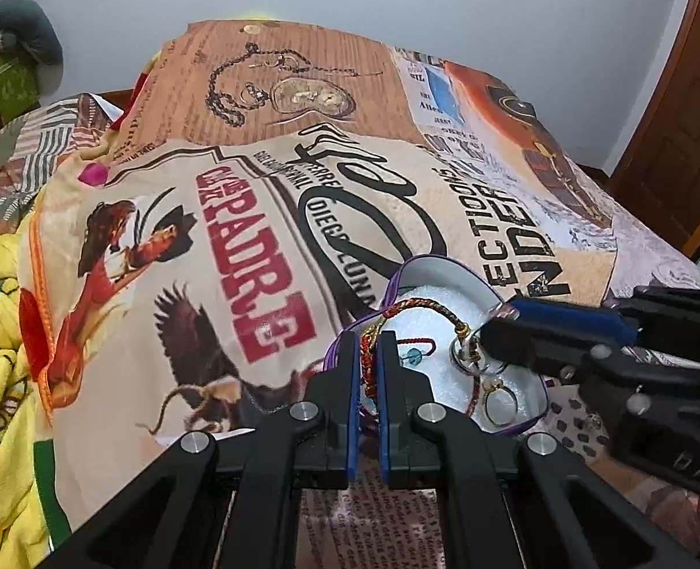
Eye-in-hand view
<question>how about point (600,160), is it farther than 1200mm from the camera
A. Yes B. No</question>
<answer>A</answer>
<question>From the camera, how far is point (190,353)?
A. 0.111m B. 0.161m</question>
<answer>B</answer>
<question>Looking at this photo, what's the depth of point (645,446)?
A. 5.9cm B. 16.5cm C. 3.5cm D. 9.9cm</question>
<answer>A</answer>
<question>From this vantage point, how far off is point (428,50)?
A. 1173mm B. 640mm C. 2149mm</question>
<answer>A</answer>
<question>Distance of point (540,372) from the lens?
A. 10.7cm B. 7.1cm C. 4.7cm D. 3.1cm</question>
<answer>A</answer>
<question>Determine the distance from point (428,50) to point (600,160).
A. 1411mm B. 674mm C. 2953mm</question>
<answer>A</answer>
